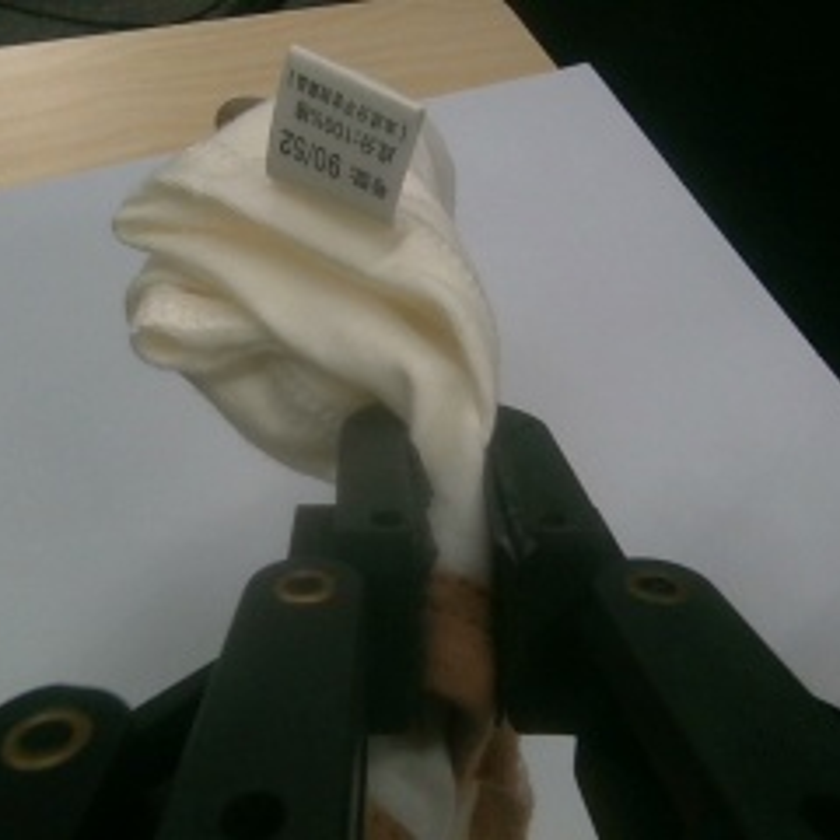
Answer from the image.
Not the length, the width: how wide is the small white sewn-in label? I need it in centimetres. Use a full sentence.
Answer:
The breadth of the small white sewn-in label is about 1.8 centimetres.
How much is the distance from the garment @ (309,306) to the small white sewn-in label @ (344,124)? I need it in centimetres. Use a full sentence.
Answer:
The straight-line distance between the garment @ (309,306) and the small white sewn-in label @ (344,124) is 2.3 centimetres.
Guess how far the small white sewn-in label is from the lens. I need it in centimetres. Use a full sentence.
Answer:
The small white sewn-in label sits 9.5 centimetres from the camera.
